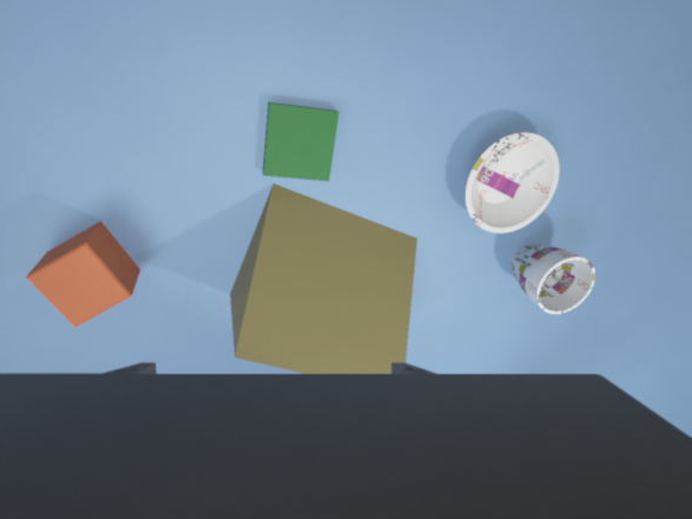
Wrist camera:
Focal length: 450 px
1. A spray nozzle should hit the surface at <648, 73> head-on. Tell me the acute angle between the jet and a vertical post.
0°
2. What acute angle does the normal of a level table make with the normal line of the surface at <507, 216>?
48°
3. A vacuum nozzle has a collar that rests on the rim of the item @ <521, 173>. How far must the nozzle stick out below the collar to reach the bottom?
1.8 cm
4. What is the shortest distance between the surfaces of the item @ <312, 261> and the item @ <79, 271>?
7.5 cm
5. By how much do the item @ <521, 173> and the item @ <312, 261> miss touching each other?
4.9 cm
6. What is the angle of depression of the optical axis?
62°
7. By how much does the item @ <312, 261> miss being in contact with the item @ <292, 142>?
0.7 cm
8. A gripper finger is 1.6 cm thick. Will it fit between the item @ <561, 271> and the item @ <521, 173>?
yes
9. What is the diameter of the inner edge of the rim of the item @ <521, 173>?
7.3 cm
